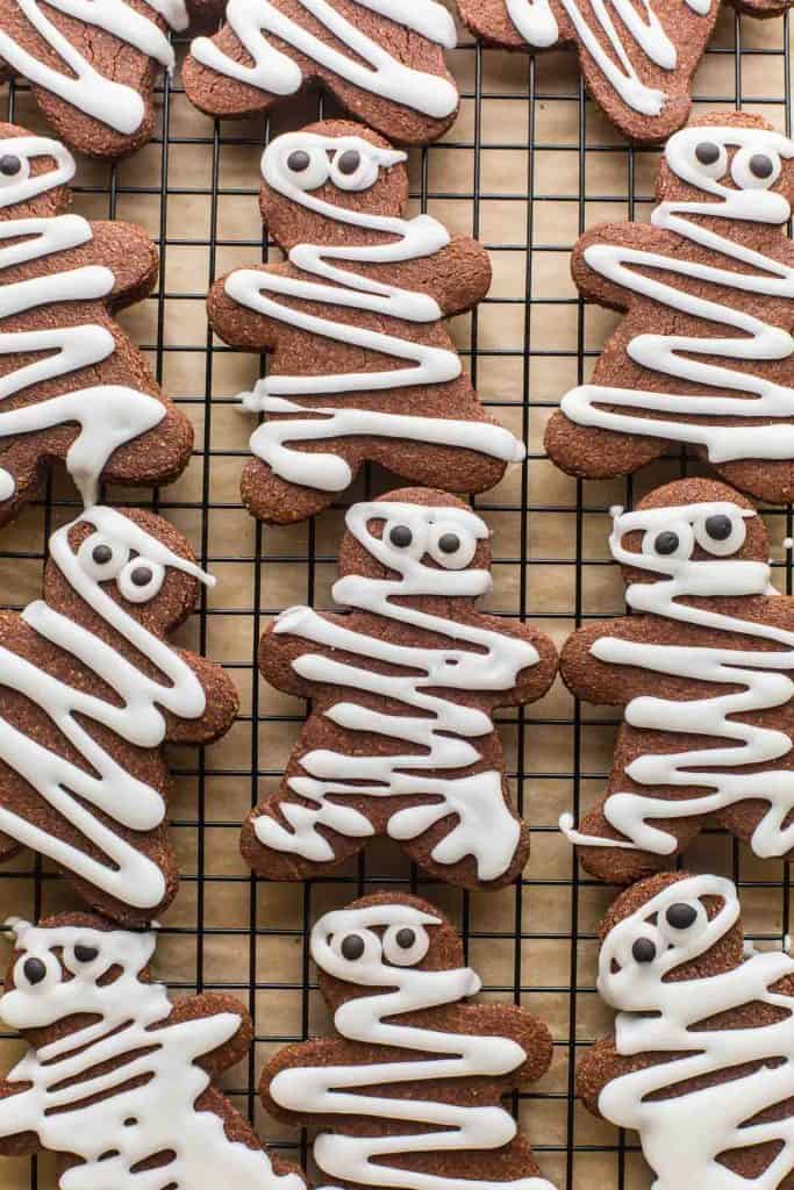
Operator: How far is the mummy-decorated cookie at (355, 332) from where the picture was taken?
Robot: 415 millimetres.
Operator: The spot at pixel (470, 894): more than 800 millimetres from the lens or not? Return a boolean.
Robot: False
Operator: Let me know the depth of the spot at pixel (553, 917).
Robot: 424 millimetres.
